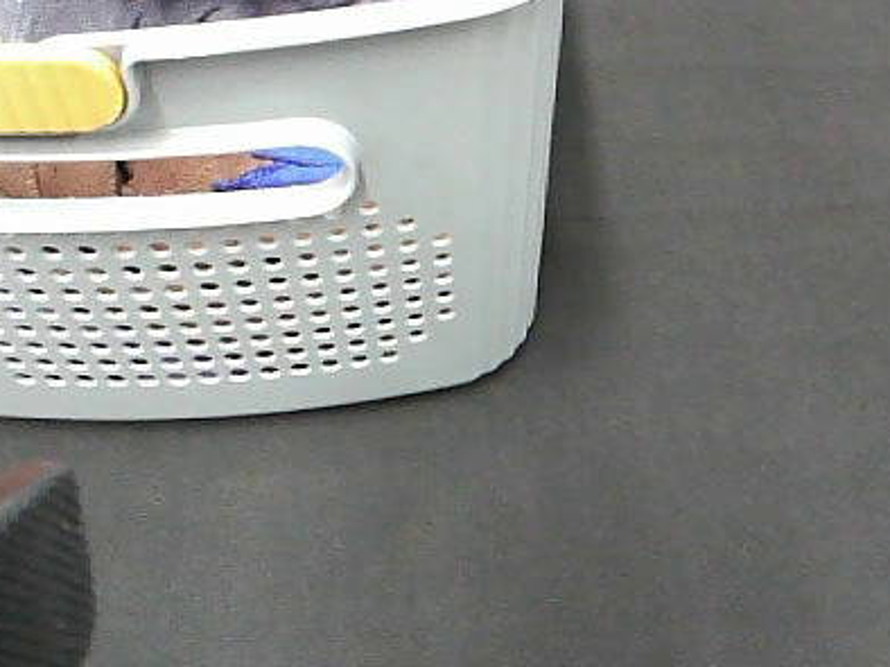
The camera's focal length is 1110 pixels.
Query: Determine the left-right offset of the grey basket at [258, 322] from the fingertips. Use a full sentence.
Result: The arm's lateral step to align the jaws with the grey basket is 8.2 centimeters left.
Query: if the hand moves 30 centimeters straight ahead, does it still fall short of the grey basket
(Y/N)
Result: N
